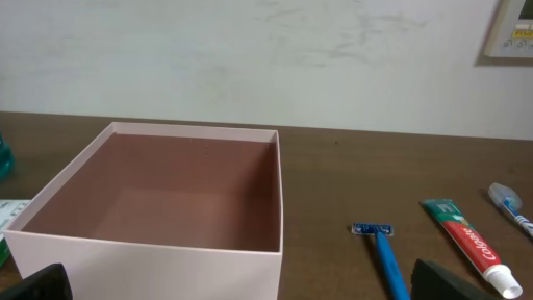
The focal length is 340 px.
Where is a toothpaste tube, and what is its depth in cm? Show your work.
Pixel: (441, 209)
Edge pixels: (433, 199), (516, 296)
Apparent size = √((516 - 433)² + (296 - 199)²) = 128 px
Real size ≈ 13.6 cm
Depth = focal length × real size / apparent size = 340 × 13.6 / 128 = 36.1 cm
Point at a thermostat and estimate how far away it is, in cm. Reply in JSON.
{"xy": [530, 29], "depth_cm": 49.5}
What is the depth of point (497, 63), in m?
0.540
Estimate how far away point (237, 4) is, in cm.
53.7
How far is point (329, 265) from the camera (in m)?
0.330
